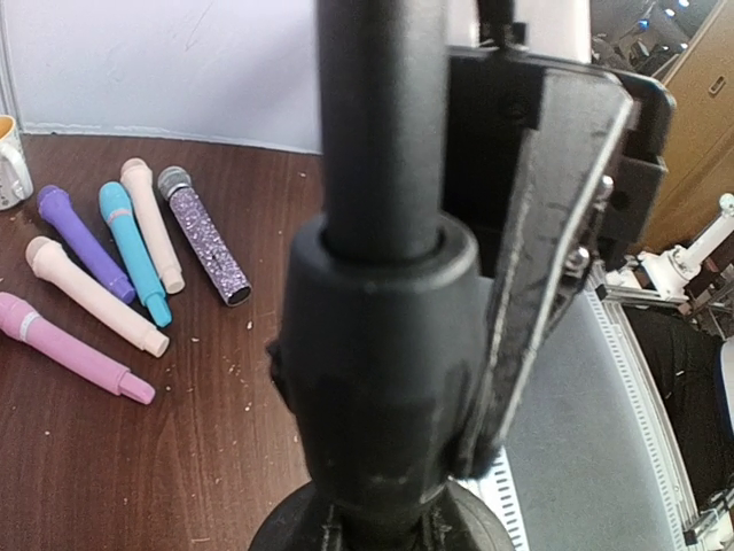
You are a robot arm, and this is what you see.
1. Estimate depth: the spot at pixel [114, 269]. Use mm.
I'd estimate 390 millimetres.
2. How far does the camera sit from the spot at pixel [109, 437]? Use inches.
The spot at pixel [109, 437] sits about 12.2 inches away.
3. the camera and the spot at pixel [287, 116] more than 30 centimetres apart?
yes
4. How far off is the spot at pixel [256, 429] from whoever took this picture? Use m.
0.377 metres, roughly.
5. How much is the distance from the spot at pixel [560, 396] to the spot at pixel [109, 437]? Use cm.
Somewhere around 60.4 centimetres.
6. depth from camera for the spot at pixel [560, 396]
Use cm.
Somewhere near 54.1 centimetres.
